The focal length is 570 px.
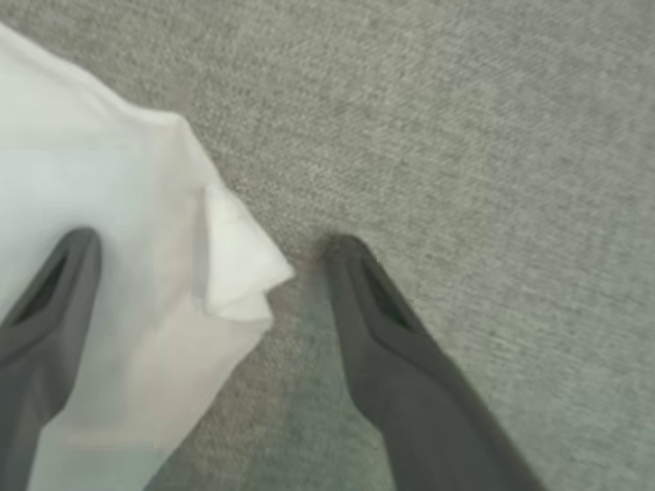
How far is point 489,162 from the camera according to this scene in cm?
11.0

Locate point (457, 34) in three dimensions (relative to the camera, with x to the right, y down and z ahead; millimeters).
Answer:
(23, -37, 106)

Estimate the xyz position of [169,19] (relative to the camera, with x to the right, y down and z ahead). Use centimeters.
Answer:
(-2.5, -3.7, 8.8)

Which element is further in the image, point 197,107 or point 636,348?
point 636,348

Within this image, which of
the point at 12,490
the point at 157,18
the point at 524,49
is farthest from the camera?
the point at 524,49

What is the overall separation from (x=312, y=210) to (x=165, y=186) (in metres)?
0.025

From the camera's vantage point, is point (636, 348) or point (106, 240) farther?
point (636, 348)

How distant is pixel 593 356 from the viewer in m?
0.122

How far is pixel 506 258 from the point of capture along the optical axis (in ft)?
0.372

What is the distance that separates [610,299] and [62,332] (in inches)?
3.91

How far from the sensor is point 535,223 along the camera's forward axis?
115 mm

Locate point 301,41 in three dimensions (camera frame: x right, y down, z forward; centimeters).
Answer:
(-0.4, -3.4, 9.6)

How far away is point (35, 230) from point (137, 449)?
40 millimetres

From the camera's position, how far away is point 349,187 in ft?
0.333

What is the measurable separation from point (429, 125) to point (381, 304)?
0.113 feet

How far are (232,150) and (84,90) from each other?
0.026m

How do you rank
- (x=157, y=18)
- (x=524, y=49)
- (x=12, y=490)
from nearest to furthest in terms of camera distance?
(x=12, y=490), (x=157, y=18), (x=524, y=49)

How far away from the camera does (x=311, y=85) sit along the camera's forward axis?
0.319ft

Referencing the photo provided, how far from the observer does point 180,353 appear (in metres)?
0.094

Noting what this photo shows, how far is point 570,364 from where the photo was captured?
4.74 inches

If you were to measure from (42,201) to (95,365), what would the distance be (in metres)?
0.028

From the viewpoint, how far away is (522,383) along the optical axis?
11.7 centimetres
